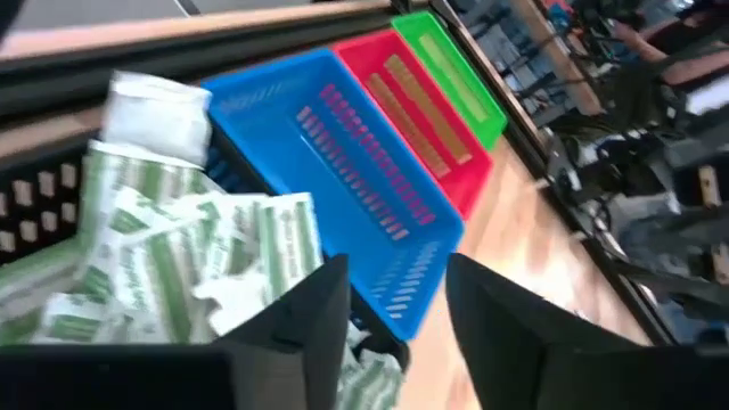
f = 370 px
After mirroring the image left-to-right, is the green-striped white paper packet seen at (37, 277) on the right or left side?
A) right
B) left
Answer: A) right
To centre the green-striped white paper packet seen at (37, 277) in a zoomed-in view, which direction should the view window pan, right or left?
A) right
B) left
Answer: B) left
